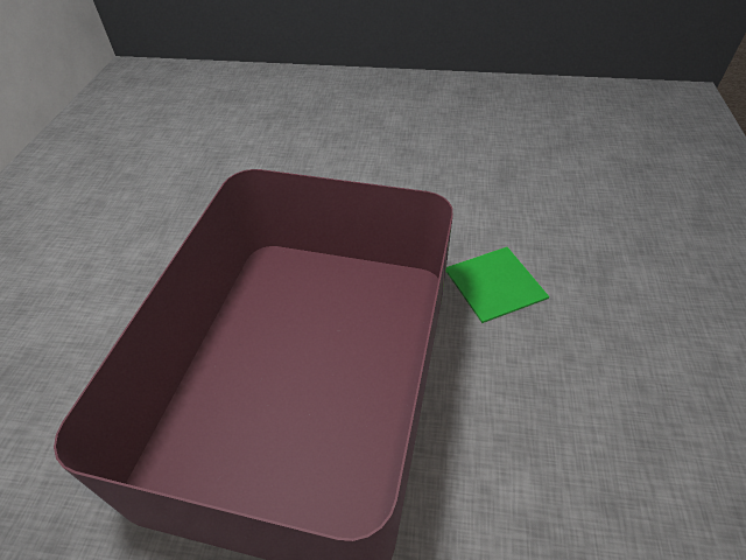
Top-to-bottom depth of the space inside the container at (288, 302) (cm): 13
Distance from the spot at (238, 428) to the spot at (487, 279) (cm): 34
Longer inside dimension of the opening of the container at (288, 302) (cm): 36
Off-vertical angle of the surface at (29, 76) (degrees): 0
